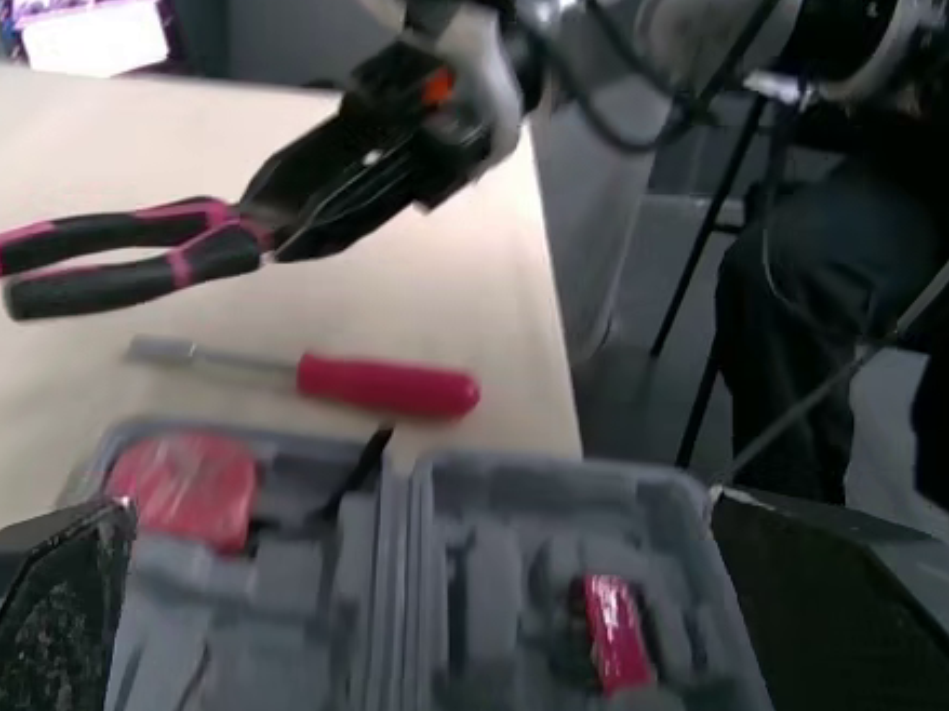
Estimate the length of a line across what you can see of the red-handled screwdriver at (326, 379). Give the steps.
Physical size: about 16.8 cm
Opposite edges: (128, 354), (477, 398)
Apparent size = sqrt((477 - 128)^2 + (398 - 354)^2) = 352 px
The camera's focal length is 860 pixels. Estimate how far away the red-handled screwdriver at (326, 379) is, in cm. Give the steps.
Distance from the camera = focal length * physical size / apparent size = 860 * 16.8 / 352 = 41.0 cm
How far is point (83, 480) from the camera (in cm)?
32.8
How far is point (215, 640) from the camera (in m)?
0.279
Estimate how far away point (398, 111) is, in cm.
31.1
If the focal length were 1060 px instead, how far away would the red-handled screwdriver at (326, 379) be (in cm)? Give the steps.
Distance from the camera = focal length * physical size / apparent size = 1060 * 16.8 / 352 = 50.6 cm
